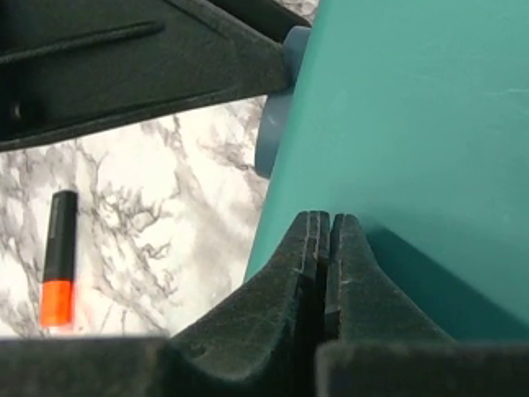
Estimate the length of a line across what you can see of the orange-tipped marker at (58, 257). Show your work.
True size ≈ 10.5 cm
Edges: (56, 326), (61, 192)
Apparent size = √((61 − 56)² + (326 − 192)²) = 134 px
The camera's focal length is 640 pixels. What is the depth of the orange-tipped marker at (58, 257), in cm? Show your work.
Depth = focal length × true size / apparent size = 640 × 10.5 / 134 = 50.1 cm
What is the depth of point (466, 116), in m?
0.15
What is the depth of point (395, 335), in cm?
7.8
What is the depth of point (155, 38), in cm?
17.1
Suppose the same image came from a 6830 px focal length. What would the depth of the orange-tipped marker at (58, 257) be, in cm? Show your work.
Depth = focal length × true size / apparent size = 6830 × 10.5 / 134 = 535.2 cm
